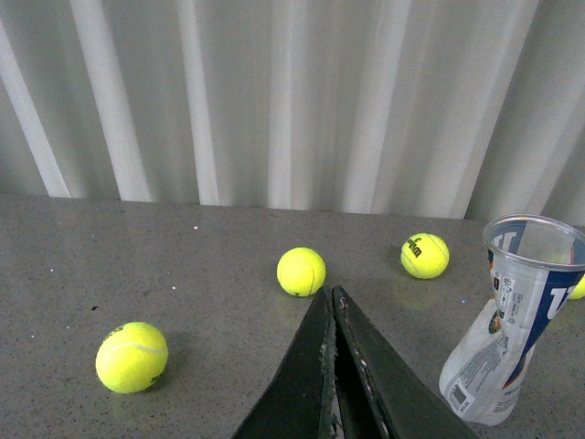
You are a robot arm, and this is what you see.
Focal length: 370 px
extra camera distance pixel column 366, row 218 compared to pixel column 233, row 318: 24.6 centimeters
camera depth of pixel column 472, row 118: 61.4 centimeters
pixel column 568, row 228 depth from viewpoint: 30.1 centimeters
pixel column 186, row 81 range from camera: 59.2 centimeters
farther one between pixel column 554, row 403 and pixel column 538, row 147: Pixel column 538, row 147
